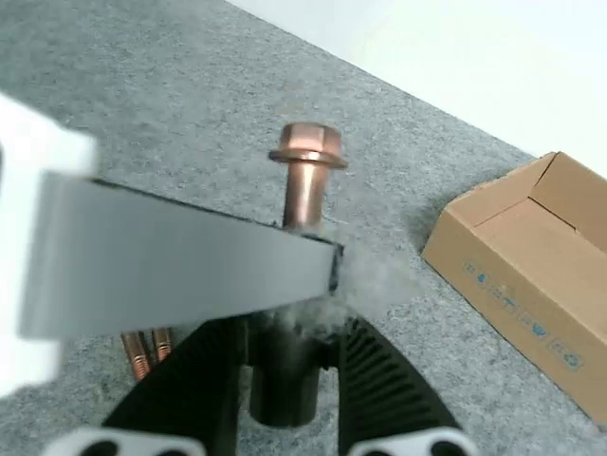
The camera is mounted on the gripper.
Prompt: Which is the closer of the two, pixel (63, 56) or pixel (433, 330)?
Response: Pixel (433, 330).

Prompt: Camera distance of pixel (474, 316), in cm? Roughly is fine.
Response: 29 cm.

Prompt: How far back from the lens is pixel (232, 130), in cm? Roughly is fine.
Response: 39 cm.

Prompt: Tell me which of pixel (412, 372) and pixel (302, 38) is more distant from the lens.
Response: Pixel (302, 38).

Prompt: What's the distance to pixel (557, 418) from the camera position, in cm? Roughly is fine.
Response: 24 cm.

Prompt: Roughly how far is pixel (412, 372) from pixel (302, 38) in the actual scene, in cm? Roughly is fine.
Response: 55 cm.

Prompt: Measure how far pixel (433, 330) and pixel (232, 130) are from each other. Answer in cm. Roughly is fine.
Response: 25 cm.

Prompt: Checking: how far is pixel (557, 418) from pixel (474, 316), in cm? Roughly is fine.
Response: 7 cm.

